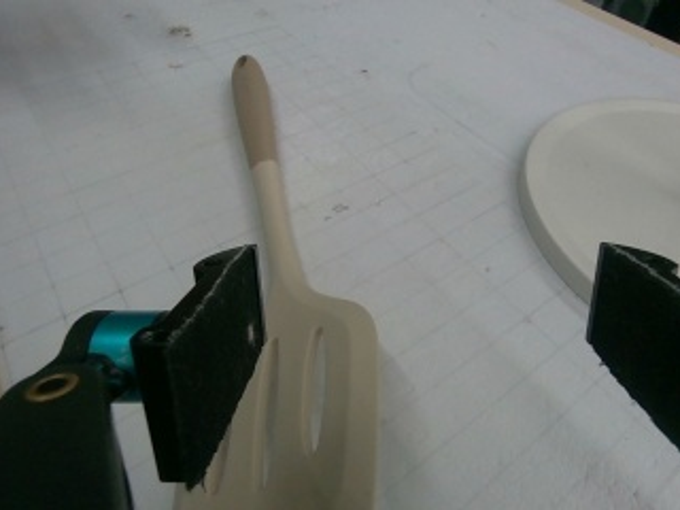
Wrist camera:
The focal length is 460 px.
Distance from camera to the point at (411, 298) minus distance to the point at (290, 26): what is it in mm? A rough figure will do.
-176 millimeters
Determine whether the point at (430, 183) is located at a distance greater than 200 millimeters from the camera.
yes
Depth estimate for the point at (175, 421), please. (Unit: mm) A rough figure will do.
69 millimeters
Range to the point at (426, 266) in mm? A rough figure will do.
223 millimeters
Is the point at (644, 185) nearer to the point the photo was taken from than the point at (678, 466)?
no
